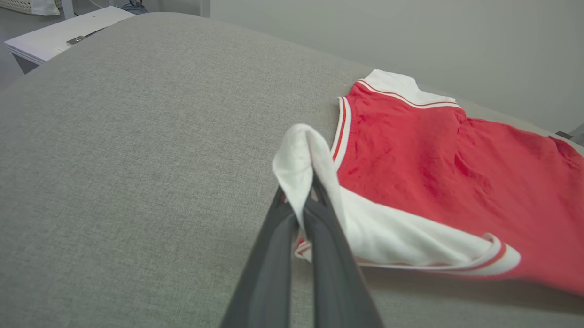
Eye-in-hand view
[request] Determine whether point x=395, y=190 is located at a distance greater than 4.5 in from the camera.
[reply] yep
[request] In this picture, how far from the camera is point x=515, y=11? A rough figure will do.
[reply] 48 cm
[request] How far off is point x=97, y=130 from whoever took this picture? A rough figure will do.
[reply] 20 cm
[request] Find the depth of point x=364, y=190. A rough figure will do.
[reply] 22 cm
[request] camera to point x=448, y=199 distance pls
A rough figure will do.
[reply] 23 cm
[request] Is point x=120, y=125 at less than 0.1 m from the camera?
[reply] nope
